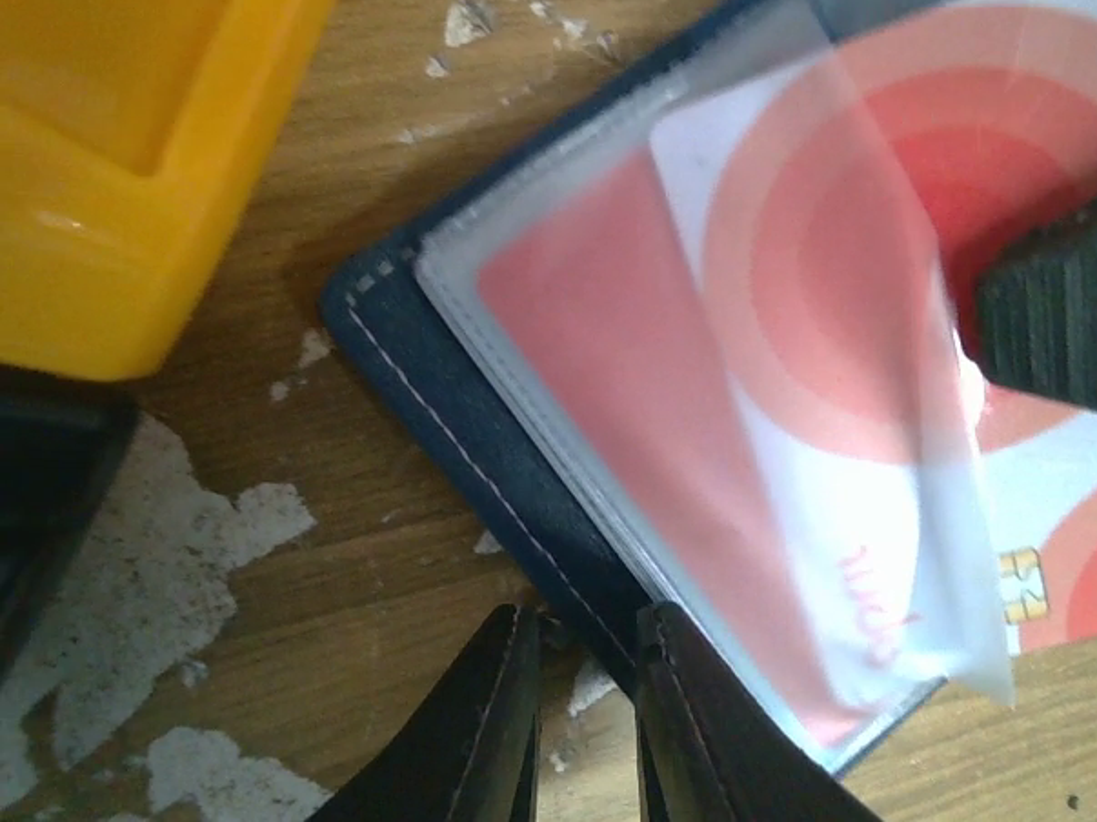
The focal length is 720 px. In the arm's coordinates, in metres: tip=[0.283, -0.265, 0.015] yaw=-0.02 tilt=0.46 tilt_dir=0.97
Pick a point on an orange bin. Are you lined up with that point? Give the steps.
Orange bin: pixel (151, 62)
Spot straight below the gripper: (582, 645)
Error right in the image ≈ -0.039 m
Error up in the image ≈ 0.060 m
Image right, in the arm's axes = (cos(yaw), sin(yaw)) = (cos(-0.02), sin(-0.02)) = (1.000, -0.020)
Image up, in the arm's axes = (-sin(yaw), cos(yaw)) = (0.020, 1.000)
Move = error right · image right + error up · image up = -0.039 · (1.000, -0.020) + 0.060 · (0.020, 1.000) = (-0.038, 0.061) m
Goal = tip + move = (0.283, -0.265) + (-0.038, 0.061) = (0.245, -0.204) m
Distance to move = √((-0.038)² + 0.061²) = 0.072 m
Lined up (within 0.02 m)? 0.072 ≥ 0.02, so no
